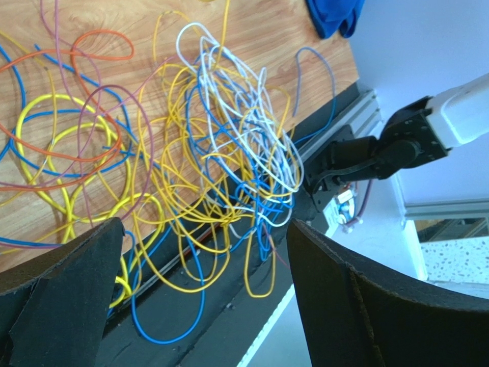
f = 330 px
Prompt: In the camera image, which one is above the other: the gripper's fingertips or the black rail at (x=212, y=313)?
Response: the gripper's fingertips

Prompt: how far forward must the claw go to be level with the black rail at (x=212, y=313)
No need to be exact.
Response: about 0.02 metres

